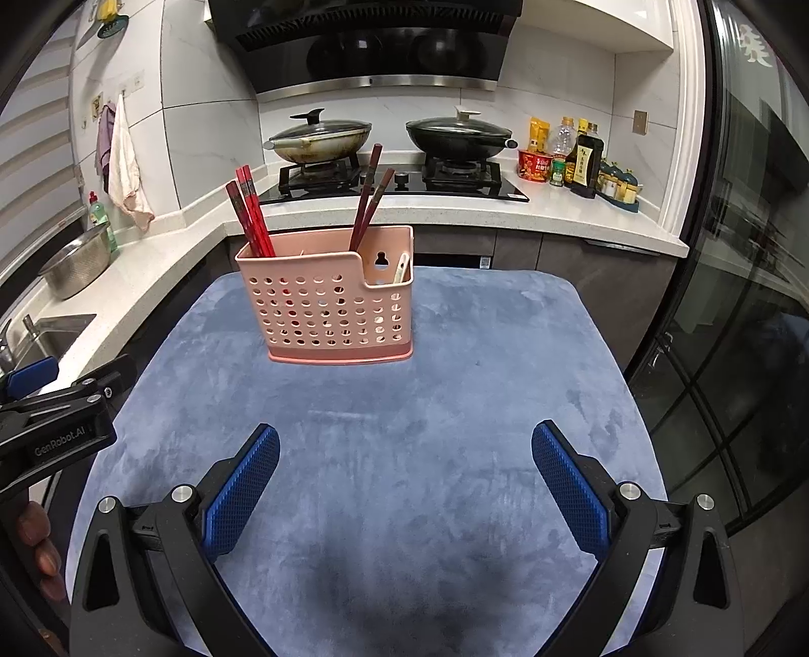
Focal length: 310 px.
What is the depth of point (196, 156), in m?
0.633
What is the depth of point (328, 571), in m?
0.200
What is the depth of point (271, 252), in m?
0.326
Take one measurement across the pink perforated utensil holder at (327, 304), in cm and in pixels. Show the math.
Real span: about 15.9 cm
Edge pixels: (323, 229), (330, 364)
Apparent span = sqrt((330 - 323)^2 + (364 - 229)^2) = 135 px
